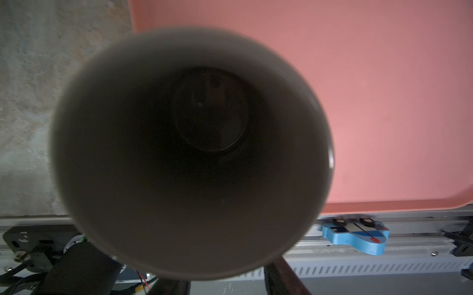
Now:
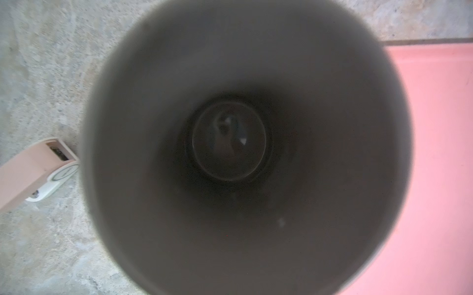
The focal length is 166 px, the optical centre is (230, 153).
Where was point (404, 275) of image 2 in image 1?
[378, 167]
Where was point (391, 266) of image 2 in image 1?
[368, 157]
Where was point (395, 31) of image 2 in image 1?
out of view
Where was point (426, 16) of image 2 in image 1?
out of view
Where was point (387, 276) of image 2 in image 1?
[361, 168]
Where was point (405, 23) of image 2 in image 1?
out of view
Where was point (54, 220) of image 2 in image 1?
out of view
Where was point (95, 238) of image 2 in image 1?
[47, 107]
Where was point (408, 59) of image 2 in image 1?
out of view
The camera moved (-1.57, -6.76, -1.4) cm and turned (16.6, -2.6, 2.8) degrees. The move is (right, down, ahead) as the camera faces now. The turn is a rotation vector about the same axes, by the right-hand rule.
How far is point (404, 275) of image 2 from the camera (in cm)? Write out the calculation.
Match in image 1: (378, 167)
Lens distortion: small, but non-square pixels can throw off triangulation
Estimated depth: about 18.2 cm
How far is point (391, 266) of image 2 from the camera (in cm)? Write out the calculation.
Match in image 1: (368, 157)
Lens distortion: small, but non-square pixels can throw off triangulation
Estimated depth: about 18.0 cm
